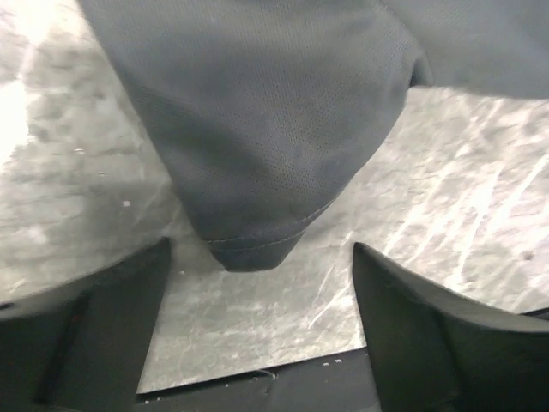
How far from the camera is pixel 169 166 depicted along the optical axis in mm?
136

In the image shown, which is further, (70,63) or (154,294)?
(154,294)

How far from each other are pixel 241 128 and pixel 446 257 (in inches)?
7.40

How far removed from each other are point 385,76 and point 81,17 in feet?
0.397

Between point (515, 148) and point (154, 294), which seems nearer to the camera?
point (154, 294)

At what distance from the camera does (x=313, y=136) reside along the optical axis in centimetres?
14.4

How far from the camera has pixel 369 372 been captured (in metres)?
0.268

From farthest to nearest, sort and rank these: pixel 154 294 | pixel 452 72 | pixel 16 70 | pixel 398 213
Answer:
pixel 398 213
pixel 452 72
pixel 154 294
pixel 16 70

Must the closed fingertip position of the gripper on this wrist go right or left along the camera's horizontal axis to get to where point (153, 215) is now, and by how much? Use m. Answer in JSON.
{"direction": "left", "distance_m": 0.045}

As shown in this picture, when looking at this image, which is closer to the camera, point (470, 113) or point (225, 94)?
point (225, 94)

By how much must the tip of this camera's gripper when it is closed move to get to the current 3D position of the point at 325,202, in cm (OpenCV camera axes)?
(3.1, -2.0, 1.4)

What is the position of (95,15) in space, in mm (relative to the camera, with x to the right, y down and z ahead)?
(-57, -62, 106)

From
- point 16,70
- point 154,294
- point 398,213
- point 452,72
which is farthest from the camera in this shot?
point 398,213

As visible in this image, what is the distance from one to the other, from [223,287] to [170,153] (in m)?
0.078

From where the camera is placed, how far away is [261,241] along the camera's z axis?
0.523 ft

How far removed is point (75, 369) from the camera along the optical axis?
0.079 m

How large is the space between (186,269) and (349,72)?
0.384ft

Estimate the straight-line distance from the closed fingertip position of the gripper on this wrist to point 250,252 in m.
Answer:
0.015

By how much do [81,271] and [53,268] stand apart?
1.0 centimetres

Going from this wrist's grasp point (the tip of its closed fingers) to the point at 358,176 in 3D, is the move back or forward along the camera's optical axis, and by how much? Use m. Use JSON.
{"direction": "forward", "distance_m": 0.028}

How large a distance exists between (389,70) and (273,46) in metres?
0.057

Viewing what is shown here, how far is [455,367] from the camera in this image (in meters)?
0.064

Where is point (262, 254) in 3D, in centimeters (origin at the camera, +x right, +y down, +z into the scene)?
(-0.6, 2.3, 16.6)

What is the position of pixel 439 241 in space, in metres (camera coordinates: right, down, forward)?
(0.115, 0.023, 0.230)

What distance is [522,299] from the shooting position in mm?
324

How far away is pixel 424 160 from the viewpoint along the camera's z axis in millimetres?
190

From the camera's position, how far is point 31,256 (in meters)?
0.131
